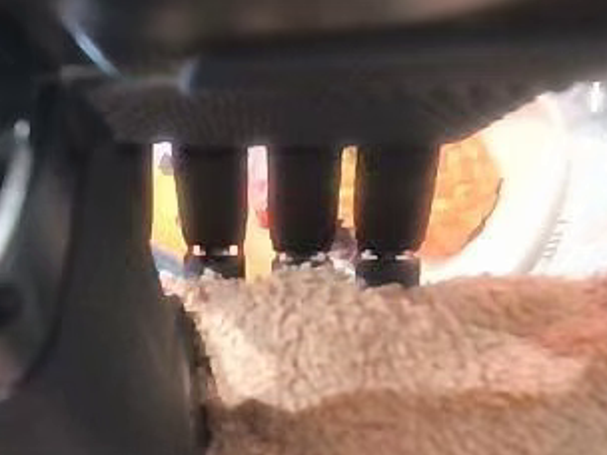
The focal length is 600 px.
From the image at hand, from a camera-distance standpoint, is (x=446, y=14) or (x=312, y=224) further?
(x=312, y=224)

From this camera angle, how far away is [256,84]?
0.06 m

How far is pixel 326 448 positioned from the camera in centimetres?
9.3

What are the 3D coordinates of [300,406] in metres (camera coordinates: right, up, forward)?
(-0.001, -0.029, 0.093)

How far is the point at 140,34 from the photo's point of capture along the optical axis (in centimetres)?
5.4

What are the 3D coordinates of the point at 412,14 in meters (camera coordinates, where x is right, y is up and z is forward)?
(0.009, 0.018, 0.056)

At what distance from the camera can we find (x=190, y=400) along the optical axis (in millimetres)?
84

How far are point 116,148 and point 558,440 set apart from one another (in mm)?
81

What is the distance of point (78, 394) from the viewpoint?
6.3cm

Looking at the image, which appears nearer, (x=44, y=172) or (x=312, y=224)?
(x=44, y=172)

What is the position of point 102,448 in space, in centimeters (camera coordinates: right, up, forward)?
(-2.4, -2.7, 6.8)

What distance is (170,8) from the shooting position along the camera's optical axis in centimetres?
5.3

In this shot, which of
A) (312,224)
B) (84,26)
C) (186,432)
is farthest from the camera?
(312,224)

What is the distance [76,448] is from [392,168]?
70 mm

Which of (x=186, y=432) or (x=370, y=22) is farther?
(x=186, y=432)

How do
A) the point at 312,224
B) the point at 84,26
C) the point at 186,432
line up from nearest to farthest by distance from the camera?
1. the point at 84,26
2. the point at 186,432
3. the point at 312,224

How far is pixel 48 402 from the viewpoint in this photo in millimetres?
60

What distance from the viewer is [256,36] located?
0.06 meters

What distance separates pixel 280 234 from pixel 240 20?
72 millimetres

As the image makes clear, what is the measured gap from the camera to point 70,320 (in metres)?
0.06

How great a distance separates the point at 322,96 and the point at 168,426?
4.9 cm

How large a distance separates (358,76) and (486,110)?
1.8cm
